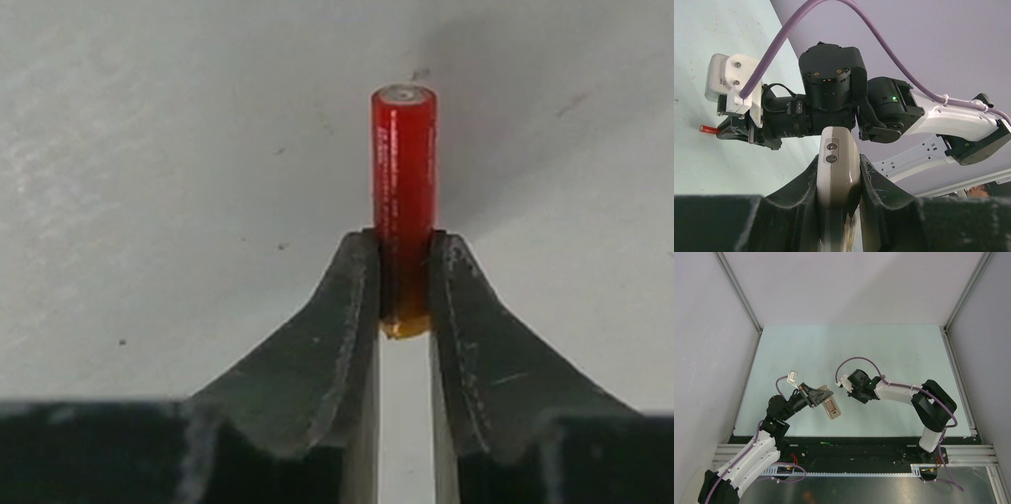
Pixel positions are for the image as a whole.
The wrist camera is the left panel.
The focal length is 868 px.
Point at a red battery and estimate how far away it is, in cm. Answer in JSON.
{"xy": [402, 158], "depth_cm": 13.5}
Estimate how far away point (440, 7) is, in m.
0.145
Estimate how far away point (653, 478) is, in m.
0.034
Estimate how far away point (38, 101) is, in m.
0.138
